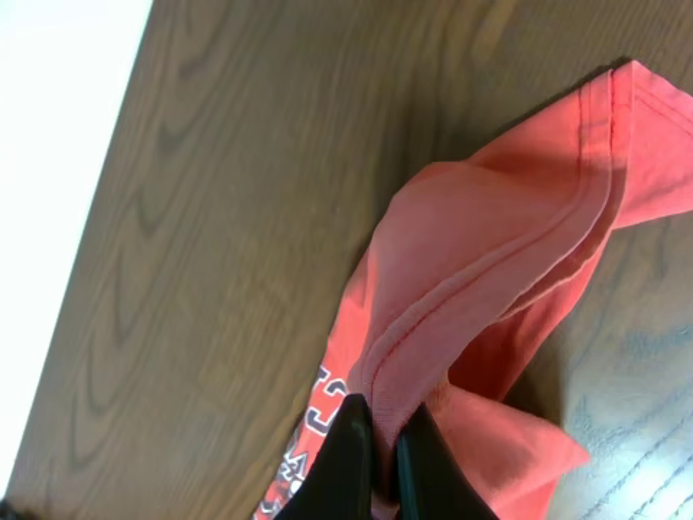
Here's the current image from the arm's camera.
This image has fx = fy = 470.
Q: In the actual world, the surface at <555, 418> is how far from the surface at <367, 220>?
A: They're about 21.3 cm apart.
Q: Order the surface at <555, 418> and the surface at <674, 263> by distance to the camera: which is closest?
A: The surface at <674, 263>, it seems.
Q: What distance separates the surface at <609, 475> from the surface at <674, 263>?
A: Just about 15.9 cm.
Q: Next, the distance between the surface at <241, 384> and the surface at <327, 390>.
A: About 10.0 cm.
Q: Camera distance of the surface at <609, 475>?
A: 32.4 cm, roughly.
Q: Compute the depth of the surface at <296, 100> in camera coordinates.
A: The camera is 41.8 cm from the surface at <296, 100>.
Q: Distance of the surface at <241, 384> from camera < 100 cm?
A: yes
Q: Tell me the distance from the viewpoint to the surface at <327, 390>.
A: Somewhere near 42.8 cm.
